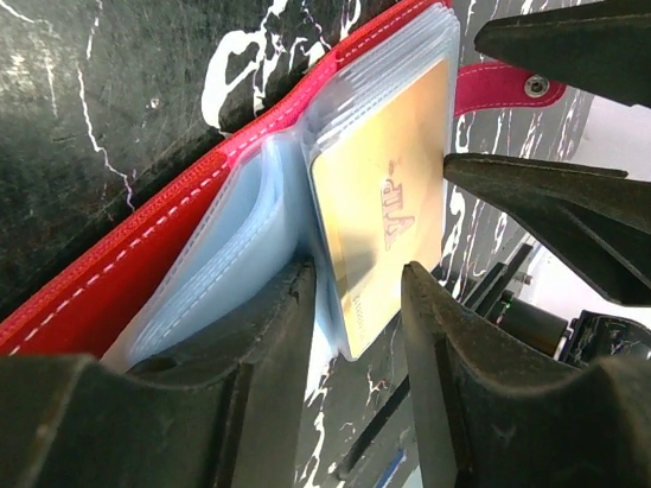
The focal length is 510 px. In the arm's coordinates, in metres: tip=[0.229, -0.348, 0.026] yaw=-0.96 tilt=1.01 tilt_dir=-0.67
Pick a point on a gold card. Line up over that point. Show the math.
Gold card: pixel (377, 172)
Going straight down, the gripper lands at: (354, 268)
Gap right in the image ≈ 0.008 m
Gap up in the image ≈ 0.029 m
Image right, in the arm's axes = (cos(yaw), sin(yaw)) = (cos(-0.96), sin(-0.96)) = (0.574, -0.819)
Image up, in the arm's axes = (-sin(yaw), cos(yaw)) = (0.819, 0.574)
Move = gap right · image right + gap up · image up = 0.008 · (0.574, -0.819) + 0.029 · (0.819, 0.574) = (0.028, 0.010) m
Goal = tip + move = (0.229, -0.348) + (0.028, 0.010) = (0.257, -0.338) m
Length of the move = √(0.028² + 0.010²) = 0.030 m
Lined up already (within 0.02 m)? 0.030 ≥ 0.02, so no
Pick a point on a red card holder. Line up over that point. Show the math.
Red card holder: pixel (70, 321)
Going straight down, the gripper lands at: (354, 268)
Gap right in the image ≈ -0.069 m
Gap up in the image ≈ 0.037 m, after correcting for the viewing angle (in raw pixels, the point is below the landing spot)
Image right, in the arm's axes = (cos(yaw), sin(yaw)) = (cos(-0.96), sin(-0.96)) = (0.574, -0.819)
Image up, in the arm's axes = (-sin(yaw), cos(yaw)) = (0.819, 0.574)
Move = gap right · image right + gap up · image up = -0.069 · (0.574, -0.819) + 0.037 · (0.819, 0.574) = (-0.009, 0.078) m
Goal = tip + move = (0.229, -0.348) + (-0.009, 0.078) = (0.220, -0.270) m
Length of the move = √((-0.009)² + 0.078²) = 0.079 m
Lined up already (within 0.02 m)? 0.079 ≥ 0.02, so no
